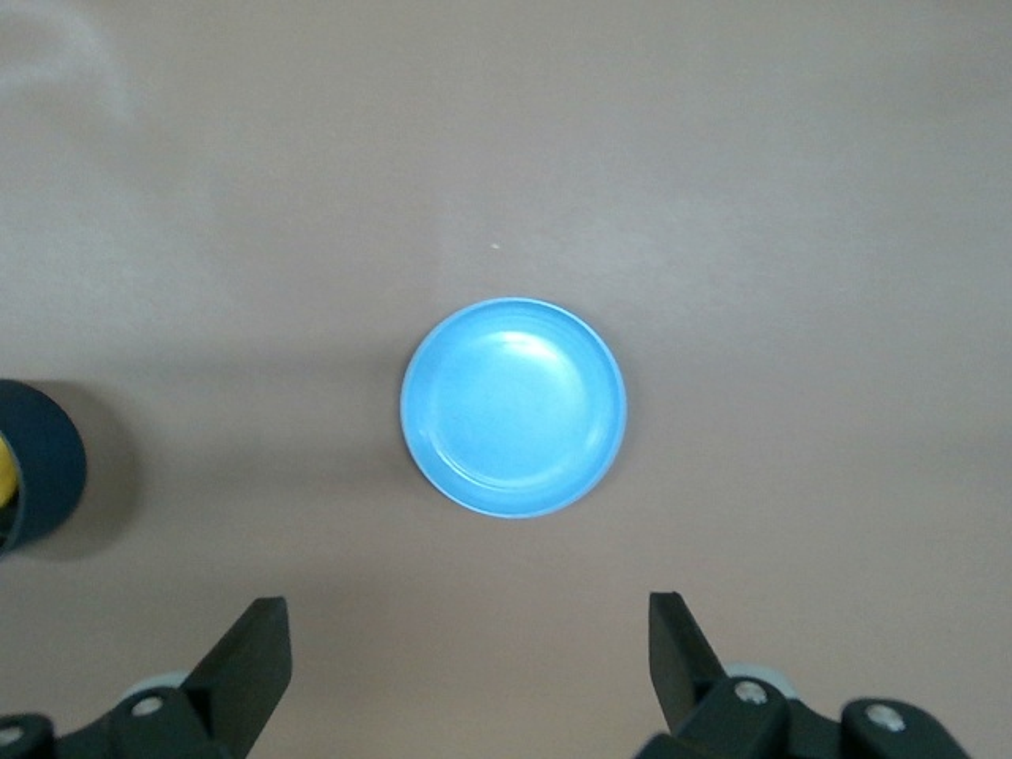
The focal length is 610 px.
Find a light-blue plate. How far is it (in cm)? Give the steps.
Location: (514, 391)
Edge pixels: (413, 357), (614, 457)
Size in pixels = sqrt((614 - 413)^2 + (457 - 357)^2) = 225 px
Actual size: about 20.1 cm
Distance = focal length * actual size / size in pixels = 610 * 20.1 / 225 = 54.5 cm
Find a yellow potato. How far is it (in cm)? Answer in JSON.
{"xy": [8, 473], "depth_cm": 53.1}
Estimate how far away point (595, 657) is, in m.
0.59
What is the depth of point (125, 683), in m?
0.60
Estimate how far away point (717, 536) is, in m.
0.58
